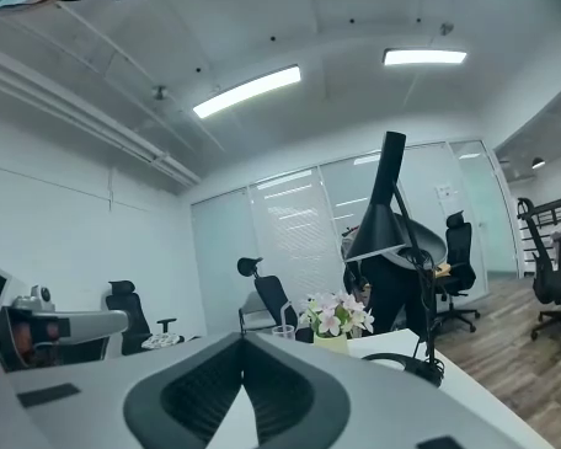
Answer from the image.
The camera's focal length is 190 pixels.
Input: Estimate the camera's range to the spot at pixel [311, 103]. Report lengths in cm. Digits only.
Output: 294.6
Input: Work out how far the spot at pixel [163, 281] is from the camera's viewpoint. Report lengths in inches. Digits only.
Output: 84.2
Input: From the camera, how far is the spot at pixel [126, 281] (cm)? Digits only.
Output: 152.6
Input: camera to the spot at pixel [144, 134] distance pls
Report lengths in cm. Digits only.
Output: 234.1
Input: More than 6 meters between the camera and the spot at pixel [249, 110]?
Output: No
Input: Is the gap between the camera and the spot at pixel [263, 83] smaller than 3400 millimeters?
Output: Yes
